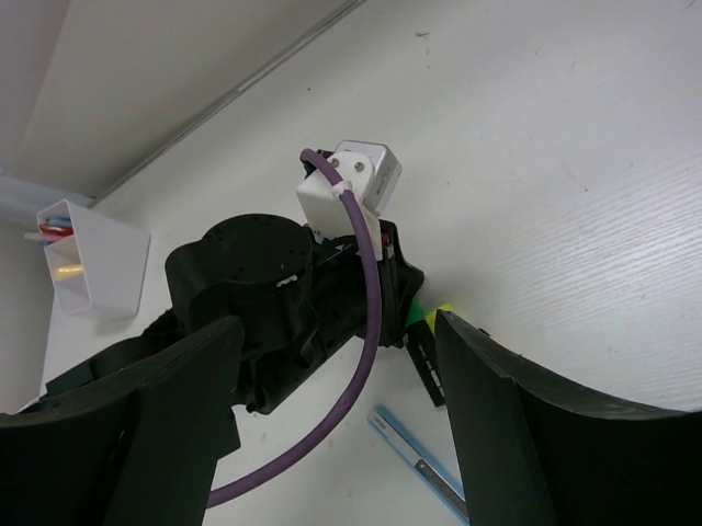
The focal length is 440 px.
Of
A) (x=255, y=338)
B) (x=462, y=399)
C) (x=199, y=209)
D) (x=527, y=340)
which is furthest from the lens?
(x=199, y=209)

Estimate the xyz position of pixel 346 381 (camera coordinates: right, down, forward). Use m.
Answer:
(-0.007, 0.115, 0.430)

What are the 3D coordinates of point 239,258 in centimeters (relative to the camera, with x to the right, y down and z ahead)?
(-5.5, -0.4, 20.9)

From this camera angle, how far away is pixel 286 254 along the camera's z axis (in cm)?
21.6

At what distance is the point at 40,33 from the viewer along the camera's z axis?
1.939 feet

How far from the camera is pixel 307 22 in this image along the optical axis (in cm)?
62.5

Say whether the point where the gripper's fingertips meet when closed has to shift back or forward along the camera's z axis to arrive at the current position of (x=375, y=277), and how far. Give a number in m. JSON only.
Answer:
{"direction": "forward", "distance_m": 0.104}

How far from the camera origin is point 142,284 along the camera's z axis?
26.72 inches

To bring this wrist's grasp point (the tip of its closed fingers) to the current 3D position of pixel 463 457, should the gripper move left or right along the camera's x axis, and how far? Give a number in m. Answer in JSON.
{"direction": "right", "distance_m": 0.034}

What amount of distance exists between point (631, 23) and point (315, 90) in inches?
14.16

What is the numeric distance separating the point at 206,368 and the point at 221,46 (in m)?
0.658

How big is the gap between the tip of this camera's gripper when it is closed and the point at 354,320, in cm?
14.2

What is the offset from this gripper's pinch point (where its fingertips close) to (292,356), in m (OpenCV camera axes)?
(-0.030, 0.034, 0.104)

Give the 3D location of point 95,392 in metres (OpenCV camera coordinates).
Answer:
(-0.049, 0.024, 0.082)

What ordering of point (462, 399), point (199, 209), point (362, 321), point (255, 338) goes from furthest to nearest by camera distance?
point (199, 209) → point (362, 321) → point (255, 338) → point (462, 399)

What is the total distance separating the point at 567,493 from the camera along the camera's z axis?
6.1cm

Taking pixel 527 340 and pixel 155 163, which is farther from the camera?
pixel 155 163

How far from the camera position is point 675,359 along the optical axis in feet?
0.956

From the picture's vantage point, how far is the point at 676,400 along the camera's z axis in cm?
28.5

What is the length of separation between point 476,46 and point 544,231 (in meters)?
0.225

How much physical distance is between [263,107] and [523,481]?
0.643 metres

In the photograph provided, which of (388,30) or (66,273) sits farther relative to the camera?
(66,273)

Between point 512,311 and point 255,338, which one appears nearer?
point 255,338

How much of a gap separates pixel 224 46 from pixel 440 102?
373 mm

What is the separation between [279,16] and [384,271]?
502 millimetres

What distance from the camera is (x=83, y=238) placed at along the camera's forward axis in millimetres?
607

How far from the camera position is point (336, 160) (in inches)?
10.71
